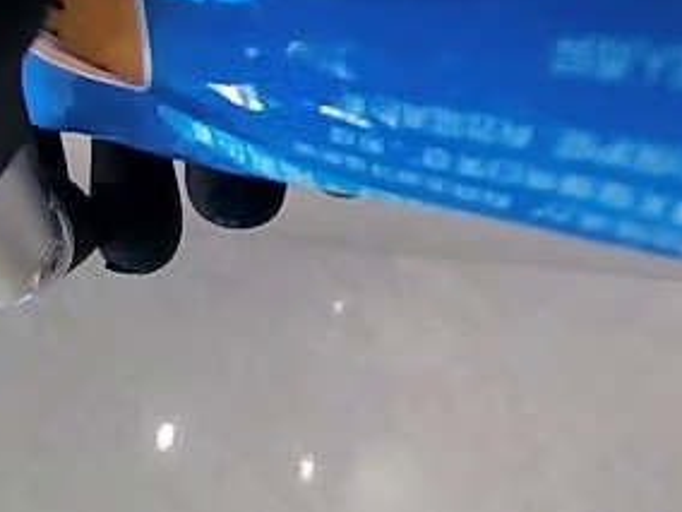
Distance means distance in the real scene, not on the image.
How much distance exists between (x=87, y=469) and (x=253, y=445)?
0.396 metres

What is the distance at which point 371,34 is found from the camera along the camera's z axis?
3.04 inches

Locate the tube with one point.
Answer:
[505,116]

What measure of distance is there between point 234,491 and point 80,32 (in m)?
1.441

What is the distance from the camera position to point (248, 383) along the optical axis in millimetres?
1495

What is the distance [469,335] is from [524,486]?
0.241 meters

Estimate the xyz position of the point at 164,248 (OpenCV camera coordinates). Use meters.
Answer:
(-0.034, -0.001, 0.146)

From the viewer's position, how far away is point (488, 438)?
1319mm

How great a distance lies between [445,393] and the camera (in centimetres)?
136.4

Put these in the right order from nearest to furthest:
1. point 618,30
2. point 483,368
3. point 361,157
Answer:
1. point 618,30
2. point 361,157
3. point 483,368

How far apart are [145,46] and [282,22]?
1.9 centimetres

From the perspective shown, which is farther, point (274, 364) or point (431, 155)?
point (274, 364)

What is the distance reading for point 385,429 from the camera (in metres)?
1.378

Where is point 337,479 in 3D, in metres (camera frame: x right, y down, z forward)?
(-0.014, 0.384, 1.383)

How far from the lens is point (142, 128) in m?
0.100

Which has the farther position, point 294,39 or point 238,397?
point 238,397

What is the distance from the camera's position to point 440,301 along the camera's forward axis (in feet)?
4.624

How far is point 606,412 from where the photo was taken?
1275 mm
